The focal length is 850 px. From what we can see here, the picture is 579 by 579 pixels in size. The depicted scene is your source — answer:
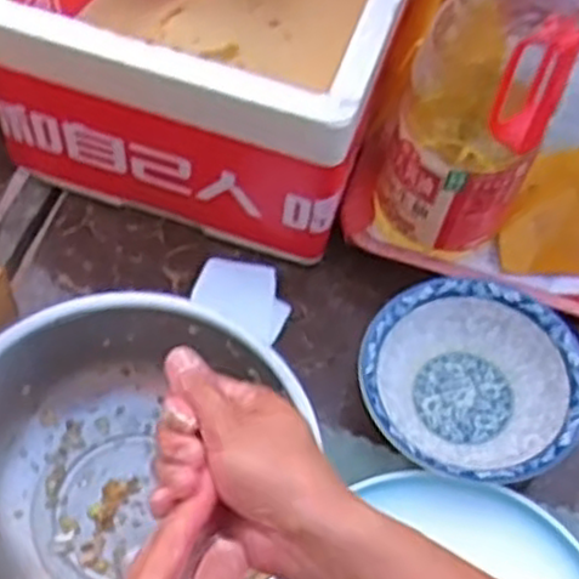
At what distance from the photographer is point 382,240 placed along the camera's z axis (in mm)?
746

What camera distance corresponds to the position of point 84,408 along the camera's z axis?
670 millimetres

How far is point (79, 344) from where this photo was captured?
645 mm

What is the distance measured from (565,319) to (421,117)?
0.194m

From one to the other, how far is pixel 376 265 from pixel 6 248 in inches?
12.87

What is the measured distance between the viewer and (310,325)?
73.9 cm

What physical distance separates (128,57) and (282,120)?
121 millimetres

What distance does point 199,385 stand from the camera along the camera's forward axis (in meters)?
0.409

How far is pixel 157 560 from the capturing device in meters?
0.354

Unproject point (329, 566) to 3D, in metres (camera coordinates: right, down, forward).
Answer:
(0.018, 0.122, 0.364)

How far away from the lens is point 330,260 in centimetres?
76.7

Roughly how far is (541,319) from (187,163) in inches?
12.15

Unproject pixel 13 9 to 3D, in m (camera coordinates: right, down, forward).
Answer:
(-0.198, -0.196, 0.646)

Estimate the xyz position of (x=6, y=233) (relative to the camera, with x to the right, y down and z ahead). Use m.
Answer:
(-0.252, -0.047, 0.766)

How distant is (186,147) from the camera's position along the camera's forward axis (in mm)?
692

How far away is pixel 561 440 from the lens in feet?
2.103
